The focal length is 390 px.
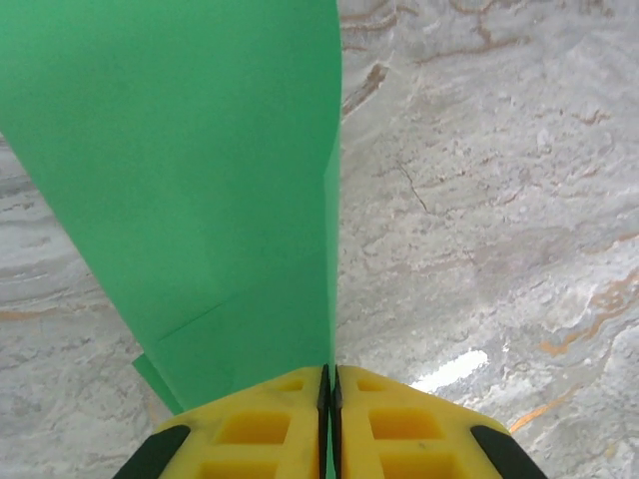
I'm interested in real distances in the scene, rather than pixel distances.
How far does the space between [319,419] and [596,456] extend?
0.132 metres

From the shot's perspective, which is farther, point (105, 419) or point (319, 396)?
point (105, 419)

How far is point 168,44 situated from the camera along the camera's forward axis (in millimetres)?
126

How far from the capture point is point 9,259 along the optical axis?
0.398 feet

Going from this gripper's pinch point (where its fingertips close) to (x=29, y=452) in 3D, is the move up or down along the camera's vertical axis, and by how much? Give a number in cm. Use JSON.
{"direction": "down", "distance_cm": 2.9}

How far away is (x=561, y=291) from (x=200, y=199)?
132mm

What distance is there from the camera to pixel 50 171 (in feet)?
0.401

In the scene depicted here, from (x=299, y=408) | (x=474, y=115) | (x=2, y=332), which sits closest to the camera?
(x=299, y=408)

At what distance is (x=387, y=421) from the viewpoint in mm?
69

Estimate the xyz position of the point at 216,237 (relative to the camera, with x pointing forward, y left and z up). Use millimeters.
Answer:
(126, 35, 1)

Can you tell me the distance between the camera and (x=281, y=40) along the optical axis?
0.438ft

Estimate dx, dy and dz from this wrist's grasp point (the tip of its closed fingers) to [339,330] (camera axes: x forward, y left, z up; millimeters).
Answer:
(39, -4, 5)

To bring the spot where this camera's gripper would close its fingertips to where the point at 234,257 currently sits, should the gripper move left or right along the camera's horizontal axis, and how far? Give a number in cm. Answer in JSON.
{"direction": "left", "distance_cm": 3.1}

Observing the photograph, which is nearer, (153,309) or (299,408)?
(299,408)

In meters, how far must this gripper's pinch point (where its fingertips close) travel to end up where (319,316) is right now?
0.039

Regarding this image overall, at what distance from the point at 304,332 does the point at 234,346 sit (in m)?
0.023

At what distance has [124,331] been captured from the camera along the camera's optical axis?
4.87 inches

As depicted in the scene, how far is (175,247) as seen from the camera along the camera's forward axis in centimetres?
12.4

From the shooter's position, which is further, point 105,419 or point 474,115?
point 474,115

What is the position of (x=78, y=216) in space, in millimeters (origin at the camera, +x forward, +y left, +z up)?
(123, 78, 8)

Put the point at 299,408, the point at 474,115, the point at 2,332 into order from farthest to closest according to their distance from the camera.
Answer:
the point at 474,115 > the point at 2,332 > the point at 299,408

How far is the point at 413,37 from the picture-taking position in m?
0.144

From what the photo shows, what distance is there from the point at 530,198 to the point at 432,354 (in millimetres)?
68

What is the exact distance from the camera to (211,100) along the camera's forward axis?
127 millimetres

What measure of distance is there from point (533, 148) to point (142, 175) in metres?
0.139

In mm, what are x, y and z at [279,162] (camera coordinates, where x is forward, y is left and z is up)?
(131, 15, 26)
